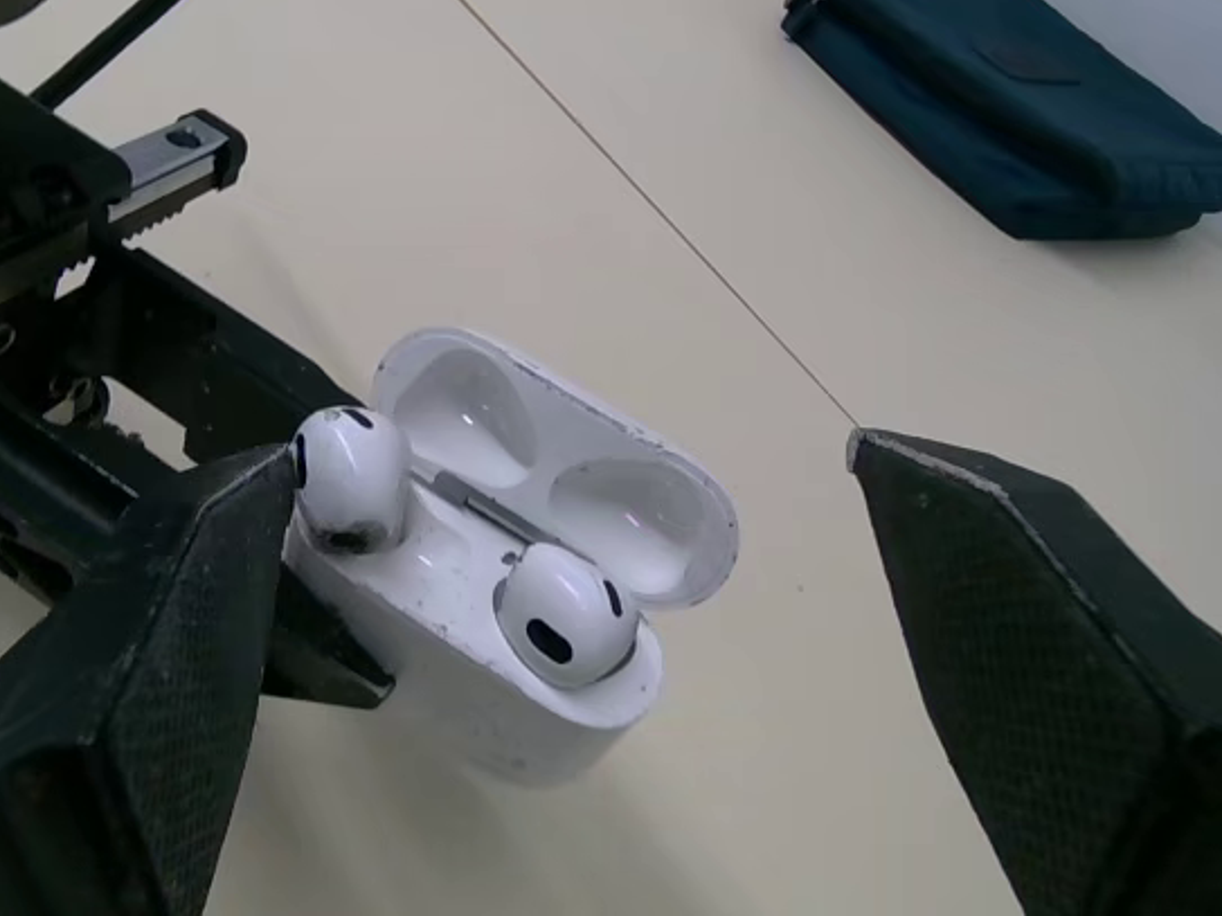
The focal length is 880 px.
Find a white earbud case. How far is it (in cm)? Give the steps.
Pixel: (527, 460)
Endpoints: (411, 719), (595, 399)
Apparent size = √((595 − 411)² + (719 − 399)²) = 369 px
Real size ≈ 4.7 cm
Depth = focal length × real size / apparent size = 880 × 4.7 / 369 = 11.2 cm
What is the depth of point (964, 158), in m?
0.46
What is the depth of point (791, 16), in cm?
52.2
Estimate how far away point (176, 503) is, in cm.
7.7
